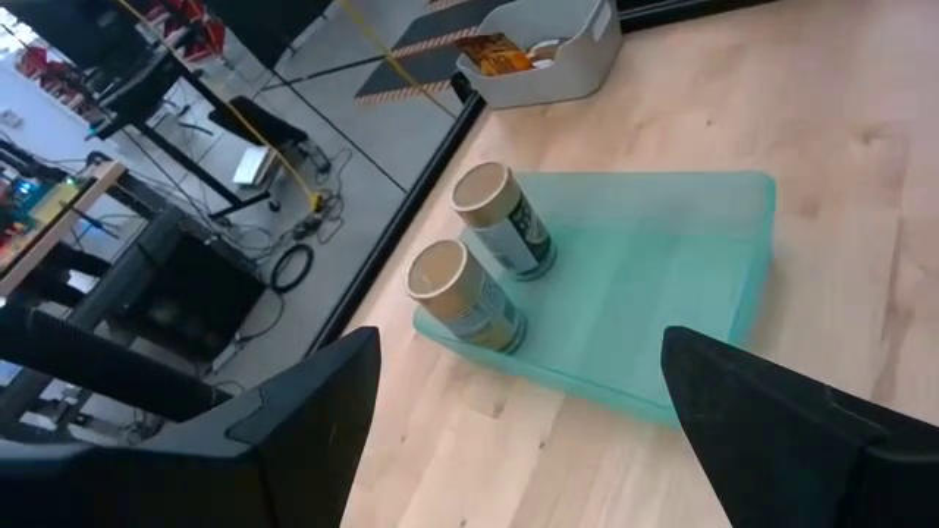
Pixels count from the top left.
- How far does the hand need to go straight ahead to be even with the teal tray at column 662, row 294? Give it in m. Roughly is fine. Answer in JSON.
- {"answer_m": 0.26}
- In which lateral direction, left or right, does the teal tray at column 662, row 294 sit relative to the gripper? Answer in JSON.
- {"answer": "right"}
